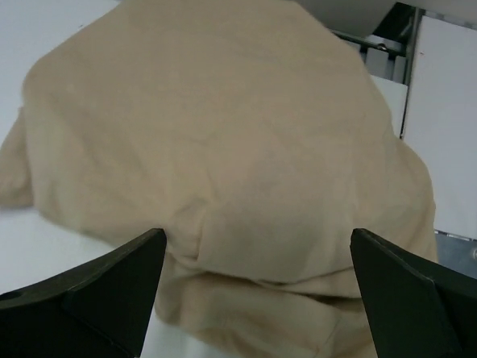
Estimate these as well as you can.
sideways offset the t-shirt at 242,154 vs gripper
About 0.8 cm to the left.
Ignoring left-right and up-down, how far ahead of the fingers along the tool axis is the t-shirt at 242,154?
About 4.1 cm along the axis.
